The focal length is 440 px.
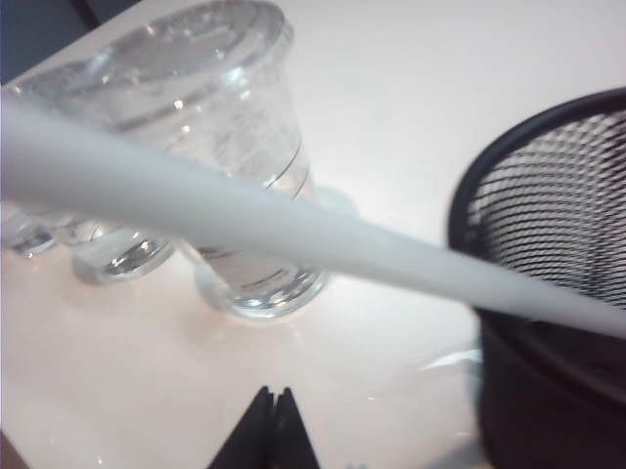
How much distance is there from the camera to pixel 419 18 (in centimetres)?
42.8

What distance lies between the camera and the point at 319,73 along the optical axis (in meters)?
0.410

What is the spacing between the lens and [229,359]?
21.7 cm

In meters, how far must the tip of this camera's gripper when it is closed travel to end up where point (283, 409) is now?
0.008

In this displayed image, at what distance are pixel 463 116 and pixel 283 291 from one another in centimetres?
17.4

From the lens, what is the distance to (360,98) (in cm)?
35.6

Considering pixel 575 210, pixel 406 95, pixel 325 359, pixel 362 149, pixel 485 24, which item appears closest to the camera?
pixel 575 210

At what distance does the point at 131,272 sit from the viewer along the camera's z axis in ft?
0.907

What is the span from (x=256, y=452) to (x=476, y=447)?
0.110 m

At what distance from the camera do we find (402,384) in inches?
7.16

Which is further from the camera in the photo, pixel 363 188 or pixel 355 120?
pixel 355 120

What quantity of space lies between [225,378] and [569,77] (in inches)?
10.98

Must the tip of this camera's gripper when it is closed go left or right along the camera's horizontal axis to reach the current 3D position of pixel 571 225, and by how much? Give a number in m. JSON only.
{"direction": "right", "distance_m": 0.087}

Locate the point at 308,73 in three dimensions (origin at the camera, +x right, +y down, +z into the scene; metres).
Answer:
(-0.009, -0.149, 0.417)

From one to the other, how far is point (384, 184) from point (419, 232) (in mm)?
49

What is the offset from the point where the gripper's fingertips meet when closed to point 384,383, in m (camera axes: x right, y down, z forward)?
(0.036, 0.025, 0.089)

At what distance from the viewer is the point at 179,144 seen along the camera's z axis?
0.467 ft

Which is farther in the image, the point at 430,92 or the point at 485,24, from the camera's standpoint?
the point at 485,24

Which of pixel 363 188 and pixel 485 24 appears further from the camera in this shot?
pixel 485 24

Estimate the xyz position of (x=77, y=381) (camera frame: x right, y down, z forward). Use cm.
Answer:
(-12.8, 7.9, 23.7)

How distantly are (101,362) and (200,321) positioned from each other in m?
0.058

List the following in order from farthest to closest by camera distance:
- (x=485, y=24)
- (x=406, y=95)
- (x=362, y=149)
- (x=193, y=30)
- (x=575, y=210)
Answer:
(x=485, y=24) > (x=406, y=95) > (x=362, y=149) > (x=193, y=30) > (x=575, y=210)

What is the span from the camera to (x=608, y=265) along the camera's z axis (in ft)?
0.491

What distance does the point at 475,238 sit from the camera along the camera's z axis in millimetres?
105

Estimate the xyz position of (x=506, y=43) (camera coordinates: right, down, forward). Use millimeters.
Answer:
(144, -146, 344)

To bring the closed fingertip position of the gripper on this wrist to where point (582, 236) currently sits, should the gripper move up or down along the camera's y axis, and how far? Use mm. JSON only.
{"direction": "up", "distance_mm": 36}

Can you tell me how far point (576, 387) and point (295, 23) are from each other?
1.732 ft
